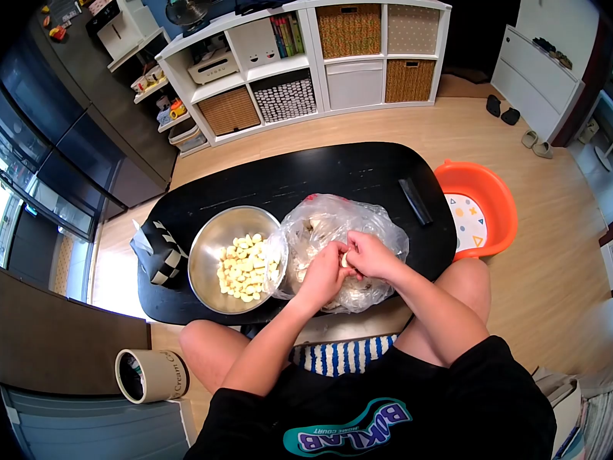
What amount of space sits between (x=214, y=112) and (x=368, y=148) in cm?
107.2

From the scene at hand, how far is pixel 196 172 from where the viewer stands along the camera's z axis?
1.349 meters

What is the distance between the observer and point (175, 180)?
1.367 m

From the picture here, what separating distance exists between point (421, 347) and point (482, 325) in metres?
0.140

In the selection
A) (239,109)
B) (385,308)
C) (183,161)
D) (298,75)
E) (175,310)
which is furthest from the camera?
(183,161)

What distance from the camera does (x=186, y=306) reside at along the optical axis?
0.564 metres

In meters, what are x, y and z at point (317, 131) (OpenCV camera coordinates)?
(0.057, -0.574, 1.296)

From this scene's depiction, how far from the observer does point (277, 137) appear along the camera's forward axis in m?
1.337

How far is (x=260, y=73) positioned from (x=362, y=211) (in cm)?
110.8

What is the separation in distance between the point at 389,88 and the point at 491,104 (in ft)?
3.074

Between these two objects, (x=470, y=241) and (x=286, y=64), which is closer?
(x=470, y=241)

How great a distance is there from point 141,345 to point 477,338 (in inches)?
51.92

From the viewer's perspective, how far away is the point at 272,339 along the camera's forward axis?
37.0 centimetres

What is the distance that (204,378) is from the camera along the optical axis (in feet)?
1.289

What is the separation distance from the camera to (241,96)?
116.9cm

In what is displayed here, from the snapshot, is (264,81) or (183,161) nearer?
(264,81)

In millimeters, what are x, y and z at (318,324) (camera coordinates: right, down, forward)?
(47, 374, 883)

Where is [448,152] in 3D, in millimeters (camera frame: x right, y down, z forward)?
(780, -443, 1087)

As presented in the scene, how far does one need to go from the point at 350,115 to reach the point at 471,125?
83.3cm

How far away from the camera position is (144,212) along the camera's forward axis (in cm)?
125.8

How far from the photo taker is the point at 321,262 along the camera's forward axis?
421mm

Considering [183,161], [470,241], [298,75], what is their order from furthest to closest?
1. [183,161]
2. [298,75]
3. [470,241]

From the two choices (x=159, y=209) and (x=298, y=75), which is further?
(x=298, y=75)
